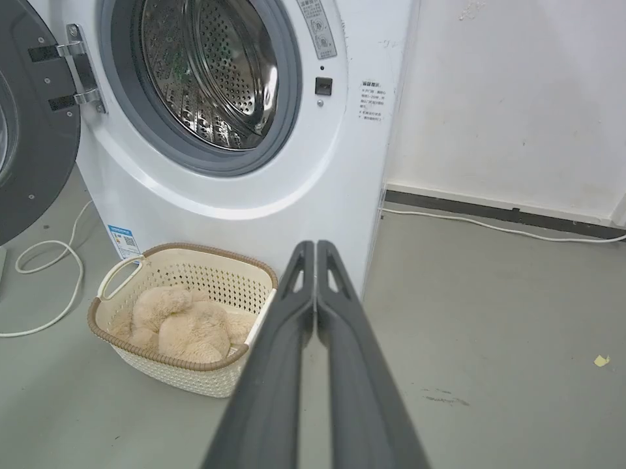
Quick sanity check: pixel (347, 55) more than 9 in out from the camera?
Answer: yes
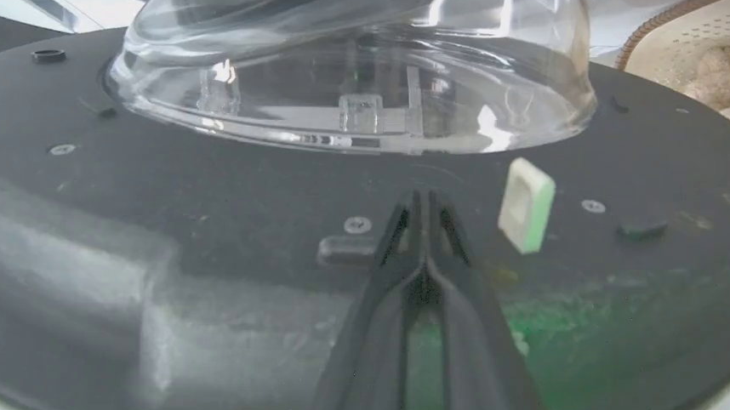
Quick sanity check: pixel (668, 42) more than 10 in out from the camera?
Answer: yes
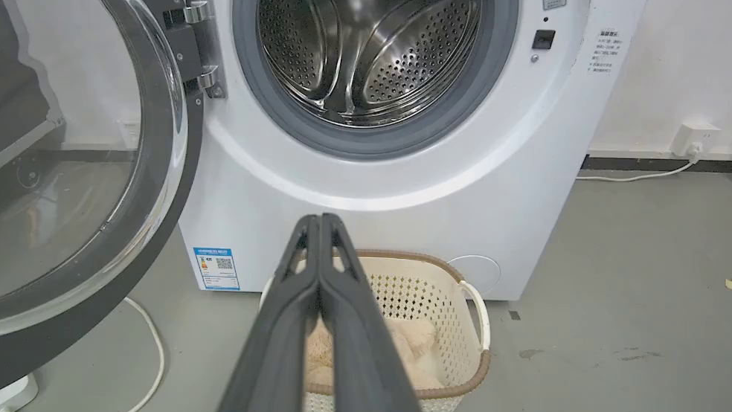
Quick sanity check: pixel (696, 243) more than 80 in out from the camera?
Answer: no
